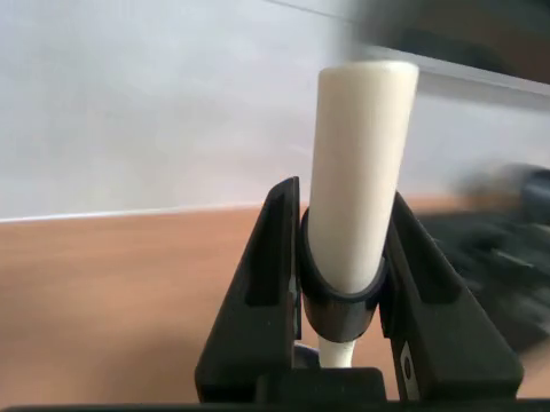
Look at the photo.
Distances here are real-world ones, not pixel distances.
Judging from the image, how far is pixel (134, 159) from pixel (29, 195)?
around 16.4 cm
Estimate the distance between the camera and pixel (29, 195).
around 61.0 cm
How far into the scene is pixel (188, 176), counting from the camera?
around 70.1 cm
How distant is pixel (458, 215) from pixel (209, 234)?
around 73.7 cm
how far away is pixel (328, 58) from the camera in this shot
around 65.3 cm
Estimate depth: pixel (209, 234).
around 71.5 cm
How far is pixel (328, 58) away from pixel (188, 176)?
around 32.8 cm
